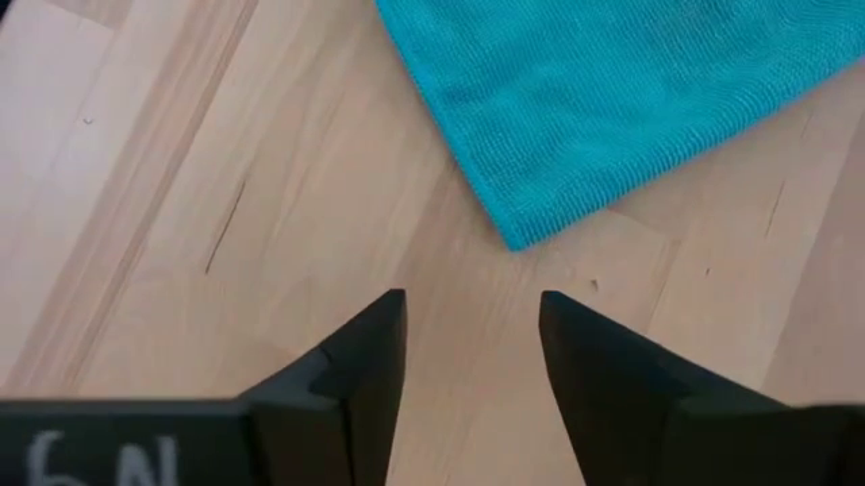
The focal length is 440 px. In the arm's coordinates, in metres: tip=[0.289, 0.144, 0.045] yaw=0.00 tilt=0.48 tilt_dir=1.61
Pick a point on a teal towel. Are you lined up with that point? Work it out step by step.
Teal towel: pixel (584, 92)
Spot straight below the gripper: (464, 312)
Gap right in the picture: about 0.044 m
Gap up in the picture: about 0.081 m
Picture right, in the arm's axes = (cos(yaw), sin(yaw)) = (cos(0.00), sin(0.00)) = (1.000, 0.000)
Picture up, in the arm's axes = (-sin(yaw), cos(yaw)) = (0.000, 1.000)
Move = gap right * picture right + gap up * picture up = 0.044 * (1.000, 0.000) + 0.081 * (0.000, 1.000) = (0.044, 0.081) m
New position = tip + move = (0.289, 0.144) + (0.044, 0.081) = (0.333, 0.225) m
Distance to move = sqrt(0.044^2 + 0.081^2) = 0.092 m
Lined up (within 0.02 m)? 0.092 >= 0.02, so no
